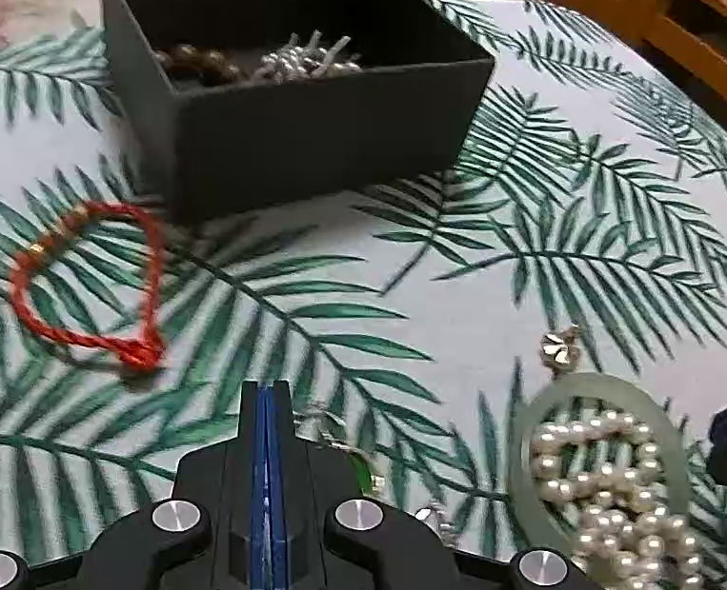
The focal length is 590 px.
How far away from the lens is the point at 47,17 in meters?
0.798

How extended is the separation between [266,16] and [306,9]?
23mm

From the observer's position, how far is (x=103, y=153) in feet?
0.696

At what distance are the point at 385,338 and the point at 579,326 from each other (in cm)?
8.0

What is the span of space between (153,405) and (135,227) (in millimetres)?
70

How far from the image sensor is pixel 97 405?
0.496ft

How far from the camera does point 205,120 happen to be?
0.165 meters

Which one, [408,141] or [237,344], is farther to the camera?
[408,141]

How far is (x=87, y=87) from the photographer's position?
23.6cm

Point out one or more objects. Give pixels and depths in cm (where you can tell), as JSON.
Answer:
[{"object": "gold earring", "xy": [557, 349], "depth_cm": 20.0}, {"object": "pale green bangle", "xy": [600, 397]}, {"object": "red cord bracelet", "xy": [90, 287]}, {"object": "brown bead bracelet", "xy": [197, 64]}, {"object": "black open box", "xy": [295, 83], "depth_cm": 17.0}, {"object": "pearl necklace", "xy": [615, 492]}]

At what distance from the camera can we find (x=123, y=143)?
0.716 feet

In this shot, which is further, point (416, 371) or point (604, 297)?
point (604, 297)

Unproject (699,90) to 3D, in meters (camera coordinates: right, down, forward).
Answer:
(0.814, -0.452, 1.162)

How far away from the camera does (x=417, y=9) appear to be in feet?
0.778

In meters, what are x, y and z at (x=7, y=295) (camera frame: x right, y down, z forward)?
(-0.113, 0.002, 0.164)

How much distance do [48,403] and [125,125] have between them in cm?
13.1

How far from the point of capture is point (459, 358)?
19.2 cm

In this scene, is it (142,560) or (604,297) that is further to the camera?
(604,297)
